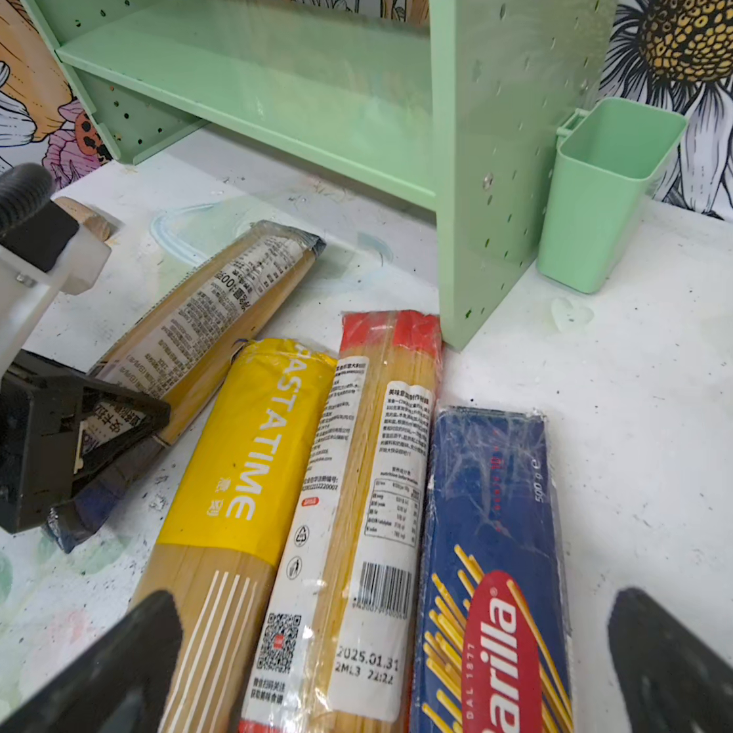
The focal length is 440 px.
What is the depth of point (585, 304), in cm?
35.7
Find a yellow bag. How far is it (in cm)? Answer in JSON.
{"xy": [247, 465], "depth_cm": 26.3}
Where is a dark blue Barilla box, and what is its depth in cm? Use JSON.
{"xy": [493, 544], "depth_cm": 21.7}
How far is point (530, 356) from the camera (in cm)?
33.3
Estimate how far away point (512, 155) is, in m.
0.270
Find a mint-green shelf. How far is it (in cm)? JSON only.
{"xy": [296, 75], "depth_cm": 35.6}
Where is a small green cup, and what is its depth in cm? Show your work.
Location: (602, 196)
Edge pixels: (554, 163), (638, 209)
Span in the image = sqrt((638 - 554)^2 + (209 - 163)^2) = 96 px
True span ≈ 6.1 cm
Distance = focal length * true span / span in the image = 440 * 6.1 / 96 = 28.0 cm
